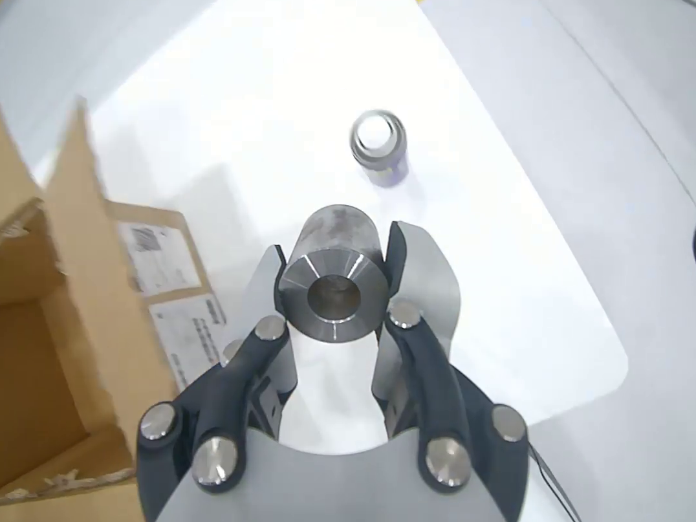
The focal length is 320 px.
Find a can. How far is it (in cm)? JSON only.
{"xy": [383, 152], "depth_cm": 23.8}
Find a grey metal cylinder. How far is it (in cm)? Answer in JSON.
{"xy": [334, 282], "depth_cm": 11.9}
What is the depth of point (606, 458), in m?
0.77
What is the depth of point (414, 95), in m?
0.33
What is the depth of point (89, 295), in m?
0.21
